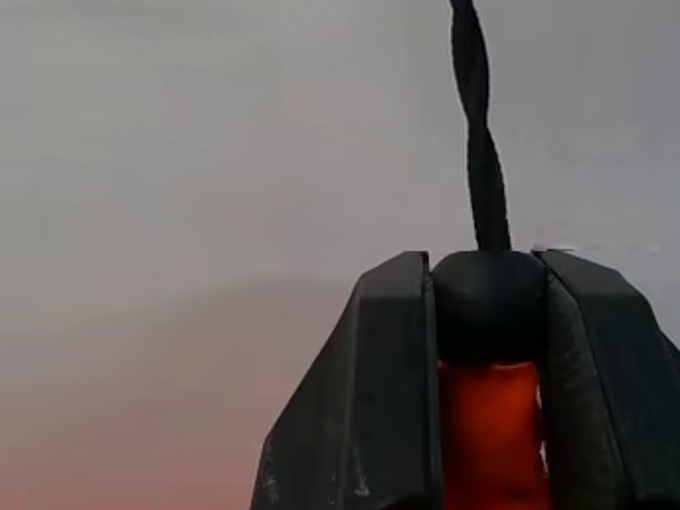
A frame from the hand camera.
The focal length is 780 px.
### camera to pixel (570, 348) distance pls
I'd say 8 centimeters.

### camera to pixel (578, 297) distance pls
I'd say 8 centimeters.

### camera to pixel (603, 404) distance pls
I'd say 7 centimeters.

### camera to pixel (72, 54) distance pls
I'd say 13 centimeters.

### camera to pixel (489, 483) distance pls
I'd say 8 centimeters.

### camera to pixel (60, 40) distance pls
I'd say 14 centimeters.

